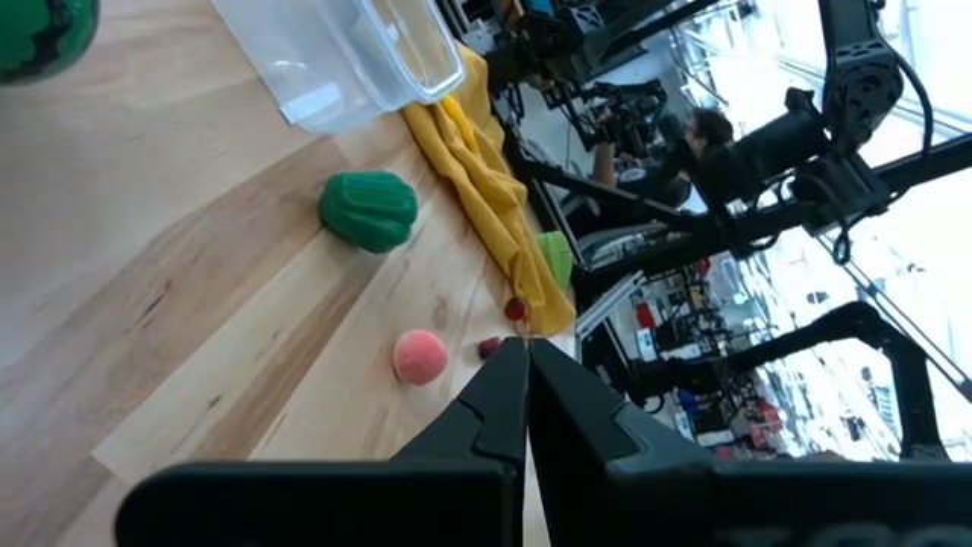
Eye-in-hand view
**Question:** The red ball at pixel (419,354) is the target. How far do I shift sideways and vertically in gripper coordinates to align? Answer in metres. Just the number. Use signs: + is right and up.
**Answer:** [-0.054, -0.092]

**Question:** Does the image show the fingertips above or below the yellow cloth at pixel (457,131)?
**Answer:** below

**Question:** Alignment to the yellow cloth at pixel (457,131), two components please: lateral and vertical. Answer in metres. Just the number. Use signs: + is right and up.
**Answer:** [-0.044, 0.025]

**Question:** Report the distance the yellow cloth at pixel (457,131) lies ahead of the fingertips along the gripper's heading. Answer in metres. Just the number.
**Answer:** 0.422

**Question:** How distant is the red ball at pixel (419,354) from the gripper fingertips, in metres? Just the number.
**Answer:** 0.201

